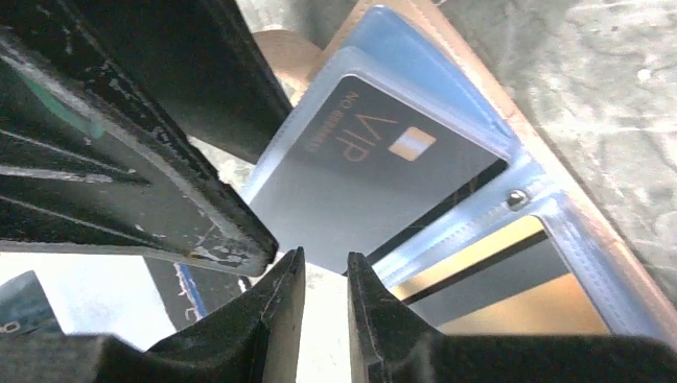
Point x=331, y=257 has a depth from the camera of 168 millimetres.
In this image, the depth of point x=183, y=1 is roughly 109 millimetres.
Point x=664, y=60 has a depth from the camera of 101 millimetres.
